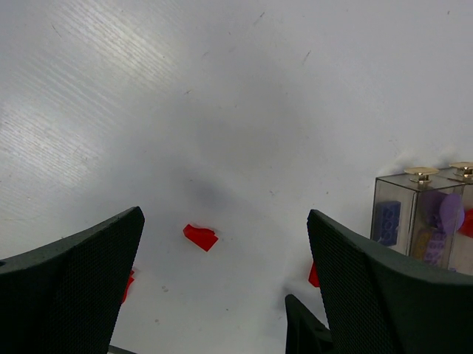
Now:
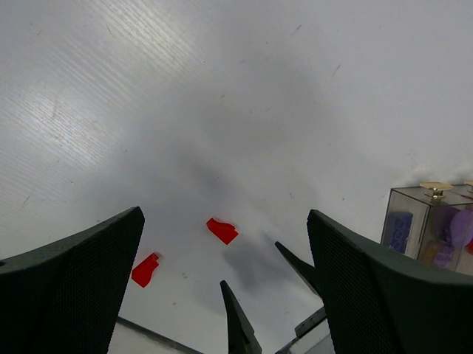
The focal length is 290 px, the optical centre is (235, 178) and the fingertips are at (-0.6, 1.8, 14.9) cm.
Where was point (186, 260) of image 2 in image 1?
[164, 272]
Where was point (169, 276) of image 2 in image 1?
[148, 291]
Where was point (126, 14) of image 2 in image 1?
[72, 10]
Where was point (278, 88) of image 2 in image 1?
[246, 81]
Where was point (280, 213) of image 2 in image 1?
[261, 213]
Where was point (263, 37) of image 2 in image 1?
[225, 28]
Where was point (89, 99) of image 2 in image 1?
[39, 105]
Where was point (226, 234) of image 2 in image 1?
[205, 241]
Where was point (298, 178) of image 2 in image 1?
[277, 175]
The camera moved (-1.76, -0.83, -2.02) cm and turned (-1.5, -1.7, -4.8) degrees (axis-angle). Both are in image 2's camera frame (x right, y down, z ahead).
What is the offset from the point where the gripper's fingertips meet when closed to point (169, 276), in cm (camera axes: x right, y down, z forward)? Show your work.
Match in image 1: (148, 291)
Lens distortion: small
Without the rotation = (148, 291) rotated by (1.5, 1.7, 4.8) degrees = (149, 274)
Parallax in x = 149 - 169 = -20 px
Pixels from centre = 149 - 235 = -86 px
Depth = (focal length * move right - pixels from centre * move ahead) / parallax = (290 * (-1.76) - (-86) * (-2.02)) / (-20) = (-510.4 - 173.72) / (-20) = -684.12 / (-20) = 34.2 cm
Right of the camera = (x - centre x) * depth / focal length = (169 - 235) * 34.2 / 290 = -7.8 cm
Down from the camera = (y - centre y) * depth / focal length = (276 - 178) * 34.2 / 290 = 11.6 cm
Offset = (right, down, depth) - fingertips = (-7.8, 11.6, 34.2) - (-0.6, 1.8, 14.9) = (-7.2, 9.8, 19.3) cm
Would the fingertips close on that exact spot? no
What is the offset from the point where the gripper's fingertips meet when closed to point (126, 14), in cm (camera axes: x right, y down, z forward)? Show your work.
Match in image 1: (72, 10)
Lens distortion: small
Without the rotation = (72, 10) rotated by (1.5, 1.7, 4.8) degrees = (95, -10)
Parallax in x = 95 - 126 = -31 px
Pixels from centre = 95 - 235 = -140 px
Depth = (focal length * move right - pixels from centre * move ahead) / parallax = (290 * (-1.76) - (-140) * (-2.02)) / (-31) = (-510.4 - 282.8) / (-31) = -793.2 / (-31) = 25.6 cm
Right of the camera: about -9.7 cm
Down from the camera: about -14.7 cm
Offset = (right, down, depth) - fingertips = (-9.7, -14.7, 25.6) - (-0.6, 1.8, 14.9) = (-9.1, -16.5, 10.7) cm
Would the fingertips close on that exact spot? no
